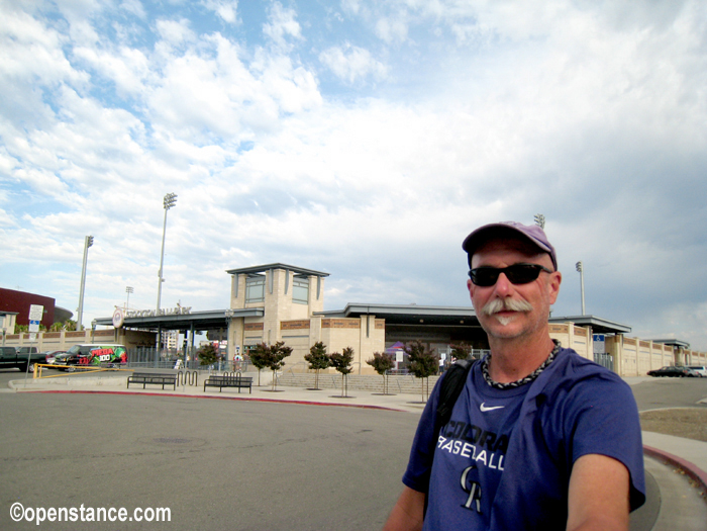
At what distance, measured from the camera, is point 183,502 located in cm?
593

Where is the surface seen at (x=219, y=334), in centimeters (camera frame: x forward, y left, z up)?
(6156, 1684, -864)

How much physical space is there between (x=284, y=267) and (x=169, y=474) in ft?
131

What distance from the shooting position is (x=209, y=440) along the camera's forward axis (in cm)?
1015

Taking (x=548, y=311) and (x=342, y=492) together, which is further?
(x=342, y=492)

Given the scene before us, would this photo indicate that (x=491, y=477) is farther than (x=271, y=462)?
No

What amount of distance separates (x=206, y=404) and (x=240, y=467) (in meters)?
11.7

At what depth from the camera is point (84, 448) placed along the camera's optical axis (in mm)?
8859

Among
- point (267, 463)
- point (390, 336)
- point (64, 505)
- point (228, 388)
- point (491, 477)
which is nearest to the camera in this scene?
point (491, 477)

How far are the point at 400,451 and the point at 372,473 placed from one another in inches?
84.9

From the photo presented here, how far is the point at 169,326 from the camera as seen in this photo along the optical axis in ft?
188

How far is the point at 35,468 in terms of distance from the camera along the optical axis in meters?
7.27

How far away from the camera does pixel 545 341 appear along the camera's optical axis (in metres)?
1.84

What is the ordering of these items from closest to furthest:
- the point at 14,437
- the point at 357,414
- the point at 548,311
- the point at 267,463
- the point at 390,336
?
the point at 548,311
the point at 267,463
the point at 14,437
the point at 357,414
the point at 390,336

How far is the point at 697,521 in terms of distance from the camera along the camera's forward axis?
224 inches

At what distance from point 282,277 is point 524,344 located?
45.0 m

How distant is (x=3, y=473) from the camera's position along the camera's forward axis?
6910 millimetres

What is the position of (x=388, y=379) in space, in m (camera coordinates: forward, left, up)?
(34.78, -2.48, -8.11)

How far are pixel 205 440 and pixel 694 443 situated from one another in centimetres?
1065

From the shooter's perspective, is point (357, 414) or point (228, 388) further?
point (228, 388)

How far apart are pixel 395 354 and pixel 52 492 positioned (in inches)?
1077

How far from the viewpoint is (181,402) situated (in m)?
19.1

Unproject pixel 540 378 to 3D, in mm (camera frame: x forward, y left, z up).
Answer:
(1643, -629, -380)
